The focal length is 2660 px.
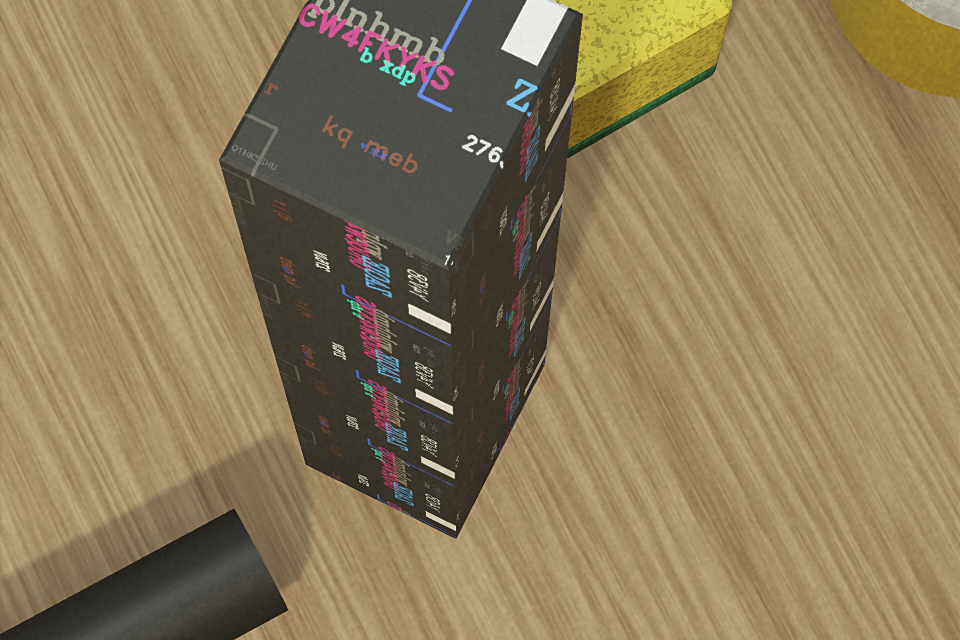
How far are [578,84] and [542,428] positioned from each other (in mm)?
77

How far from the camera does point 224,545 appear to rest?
0.553 meters

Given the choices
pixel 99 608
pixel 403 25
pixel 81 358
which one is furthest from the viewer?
pixel 81 358

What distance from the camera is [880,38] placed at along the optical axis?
592 millimetres

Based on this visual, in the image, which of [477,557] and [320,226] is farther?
[477,557]

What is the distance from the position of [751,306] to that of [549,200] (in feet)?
0.486

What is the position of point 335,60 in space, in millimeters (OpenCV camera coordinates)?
(-21, -37, 384)

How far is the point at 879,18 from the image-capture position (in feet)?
1.919

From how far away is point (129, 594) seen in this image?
550 millimetres

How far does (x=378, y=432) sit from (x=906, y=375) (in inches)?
5.47

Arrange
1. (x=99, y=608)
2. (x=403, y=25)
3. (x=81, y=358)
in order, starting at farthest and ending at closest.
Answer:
(x=81, y=358), (x=99, y=608), (x=403, y=25)

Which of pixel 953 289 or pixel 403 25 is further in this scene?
pixel 953 289

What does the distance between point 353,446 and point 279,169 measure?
162 millimetres

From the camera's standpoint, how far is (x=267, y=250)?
41.7 centimetres

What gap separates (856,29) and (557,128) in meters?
0.199

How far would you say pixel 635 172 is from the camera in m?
0.601

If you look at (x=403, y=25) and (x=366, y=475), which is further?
(x=366, y=475)

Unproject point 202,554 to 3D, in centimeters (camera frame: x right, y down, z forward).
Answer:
(-5.8, 4.9, 55.2)

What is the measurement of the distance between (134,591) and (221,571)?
18 millimetres

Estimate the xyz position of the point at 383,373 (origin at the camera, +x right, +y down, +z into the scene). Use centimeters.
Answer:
(-1.7, 0.9, 45.9)

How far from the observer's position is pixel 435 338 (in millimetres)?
418

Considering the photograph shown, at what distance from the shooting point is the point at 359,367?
464mm

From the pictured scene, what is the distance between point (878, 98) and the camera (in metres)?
0.605
